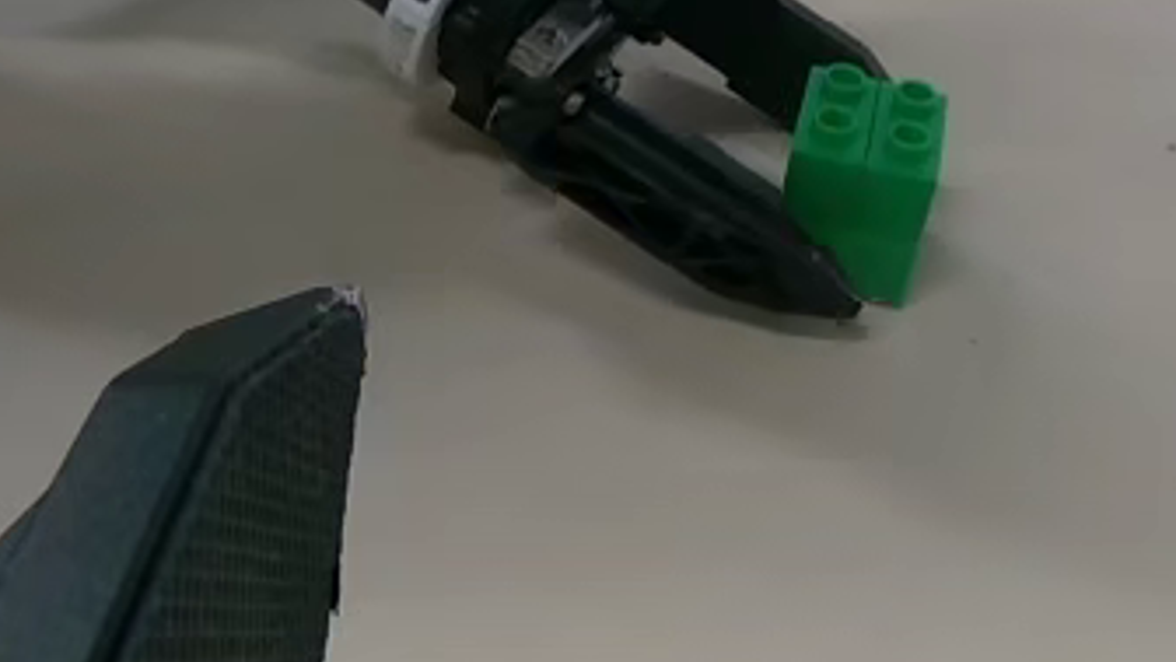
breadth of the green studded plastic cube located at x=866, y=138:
0.03 meters
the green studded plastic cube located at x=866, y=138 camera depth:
0.27 meters
